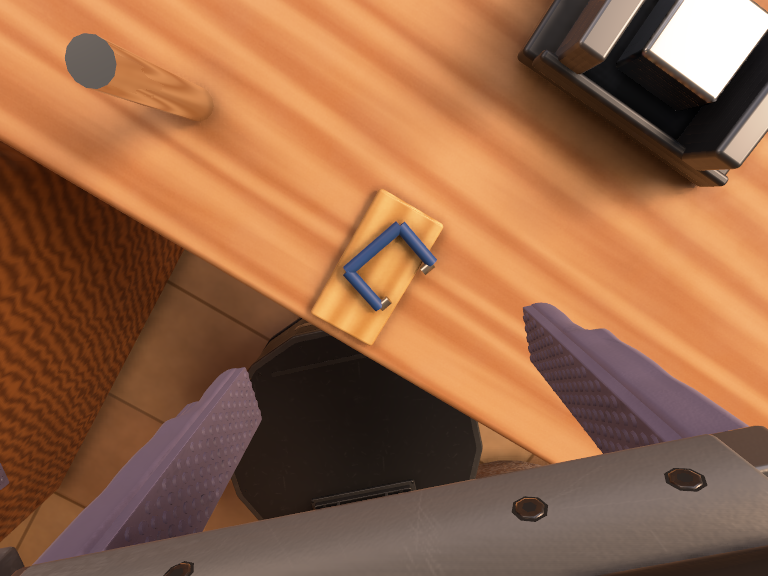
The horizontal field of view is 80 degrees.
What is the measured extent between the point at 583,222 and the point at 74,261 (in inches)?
29.21

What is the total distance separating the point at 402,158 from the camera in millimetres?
364

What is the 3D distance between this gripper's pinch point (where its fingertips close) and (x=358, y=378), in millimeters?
834

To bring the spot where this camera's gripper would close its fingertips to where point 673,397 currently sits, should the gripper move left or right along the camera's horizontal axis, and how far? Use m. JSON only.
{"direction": "right", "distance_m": 0.059}

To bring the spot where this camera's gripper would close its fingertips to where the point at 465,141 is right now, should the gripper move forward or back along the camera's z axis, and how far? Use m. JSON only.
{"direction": "forward", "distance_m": 0.177}

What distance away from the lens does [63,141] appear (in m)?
0.365

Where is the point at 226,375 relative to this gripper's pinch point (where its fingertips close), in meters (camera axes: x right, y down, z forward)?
(-0.062, 0.003, -0.007)

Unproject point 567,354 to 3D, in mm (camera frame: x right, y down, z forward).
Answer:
(53, 19, 133)

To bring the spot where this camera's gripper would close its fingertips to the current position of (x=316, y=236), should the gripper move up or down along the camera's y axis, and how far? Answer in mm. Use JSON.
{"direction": "up", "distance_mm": 73}

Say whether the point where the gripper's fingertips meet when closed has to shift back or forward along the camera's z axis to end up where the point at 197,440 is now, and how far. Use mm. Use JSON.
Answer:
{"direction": "back", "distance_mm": 47}

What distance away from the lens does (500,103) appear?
1.161ft

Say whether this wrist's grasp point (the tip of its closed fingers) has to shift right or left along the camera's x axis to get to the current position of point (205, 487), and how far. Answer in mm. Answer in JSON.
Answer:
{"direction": "left", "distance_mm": 54}

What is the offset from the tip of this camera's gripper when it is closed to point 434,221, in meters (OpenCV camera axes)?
(0.039, -0.084, 0.184)

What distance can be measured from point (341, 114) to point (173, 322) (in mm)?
1056

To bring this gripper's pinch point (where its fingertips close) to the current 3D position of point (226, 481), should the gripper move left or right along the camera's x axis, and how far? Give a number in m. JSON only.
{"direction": "left", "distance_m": 0.052}

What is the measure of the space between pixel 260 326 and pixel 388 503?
121.7cm

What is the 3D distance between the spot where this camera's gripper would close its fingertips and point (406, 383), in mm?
837

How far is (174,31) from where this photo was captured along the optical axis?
13.60 inches

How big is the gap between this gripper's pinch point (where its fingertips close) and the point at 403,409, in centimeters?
86.5

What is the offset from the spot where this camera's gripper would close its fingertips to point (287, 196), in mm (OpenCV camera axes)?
(-80, -105, 189)
